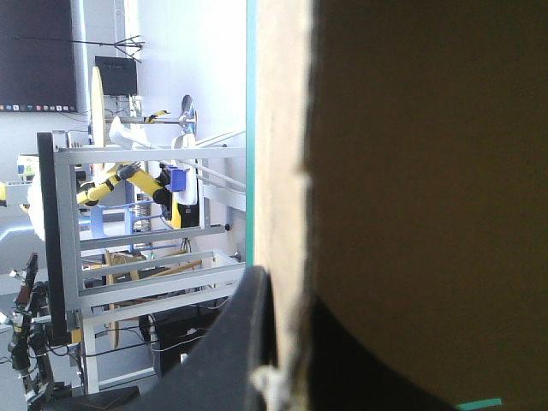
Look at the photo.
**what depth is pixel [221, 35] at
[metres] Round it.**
2.90 metres

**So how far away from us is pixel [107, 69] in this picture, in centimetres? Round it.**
482 centimetres

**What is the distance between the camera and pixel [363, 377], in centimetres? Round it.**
7 centimetres

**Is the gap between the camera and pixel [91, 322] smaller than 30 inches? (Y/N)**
N

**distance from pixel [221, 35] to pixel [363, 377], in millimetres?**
3045 millimetres

